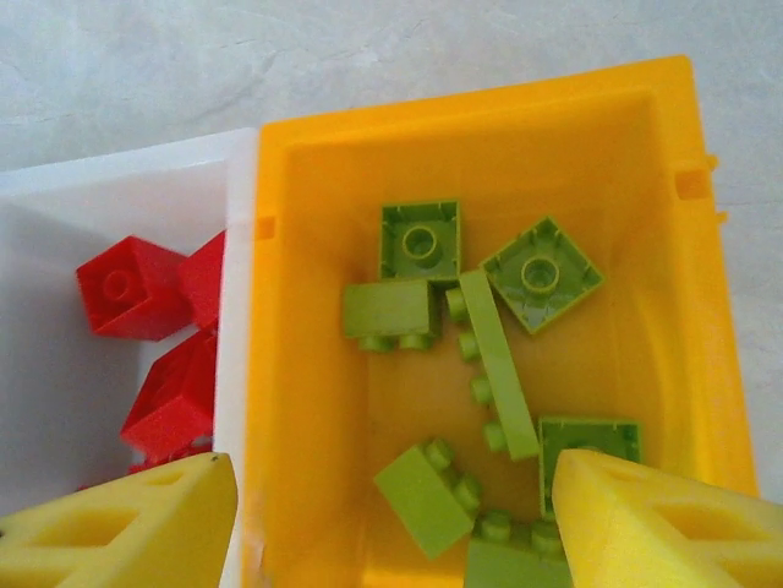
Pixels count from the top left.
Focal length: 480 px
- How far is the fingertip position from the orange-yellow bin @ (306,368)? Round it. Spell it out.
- Six centimetres.
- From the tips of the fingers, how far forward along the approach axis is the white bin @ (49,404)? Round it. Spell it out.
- Eight centimetres.
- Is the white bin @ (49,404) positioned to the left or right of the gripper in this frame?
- Left.
